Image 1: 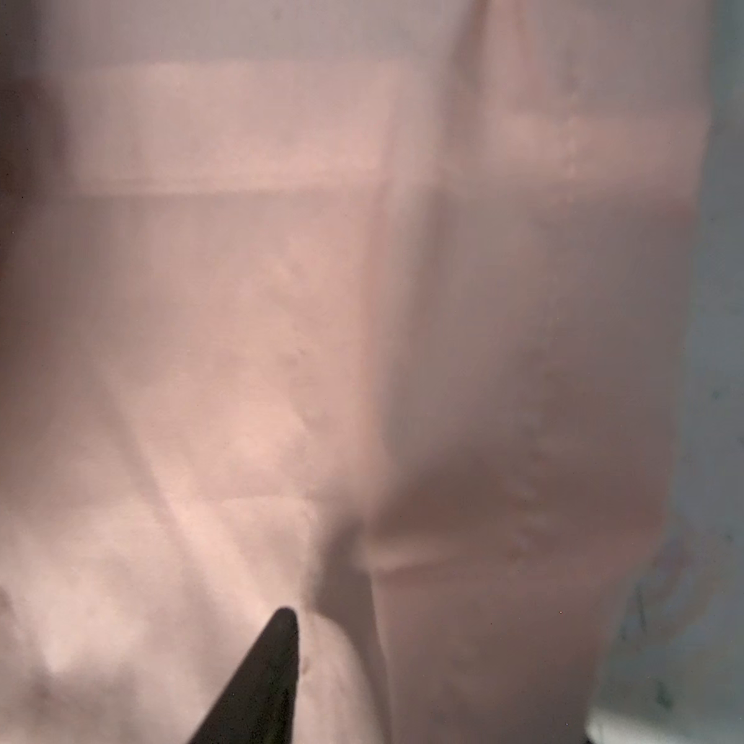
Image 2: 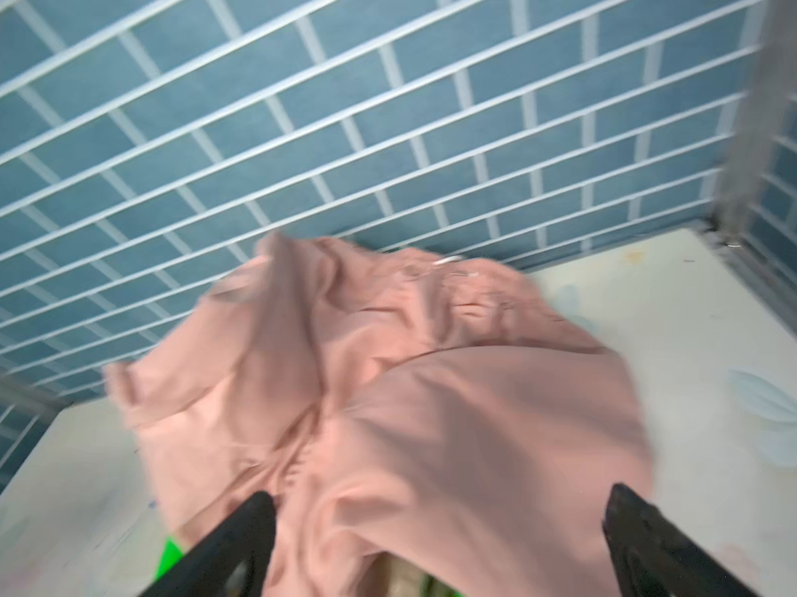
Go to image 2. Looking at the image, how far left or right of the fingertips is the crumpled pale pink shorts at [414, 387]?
Left 0.4 inches.

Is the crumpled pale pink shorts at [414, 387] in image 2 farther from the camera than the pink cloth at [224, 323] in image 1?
Yes.

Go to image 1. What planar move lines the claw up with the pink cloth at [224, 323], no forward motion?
Left 1.3 inches, then up 2.2 inches.

